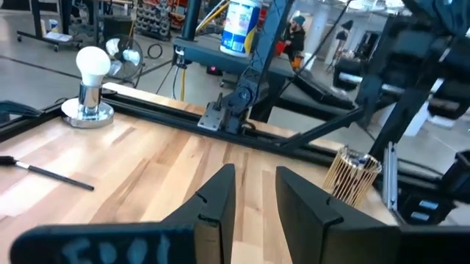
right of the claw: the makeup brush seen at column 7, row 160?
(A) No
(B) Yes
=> (A) No
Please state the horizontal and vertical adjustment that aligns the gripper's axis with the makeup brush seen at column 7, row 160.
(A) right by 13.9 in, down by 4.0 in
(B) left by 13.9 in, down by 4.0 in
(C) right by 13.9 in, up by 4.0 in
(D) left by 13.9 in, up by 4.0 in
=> (B) left by 13.9 in, down by 4.0 in
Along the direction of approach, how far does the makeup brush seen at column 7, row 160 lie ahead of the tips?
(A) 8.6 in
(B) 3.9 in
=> (A) 8.6 in
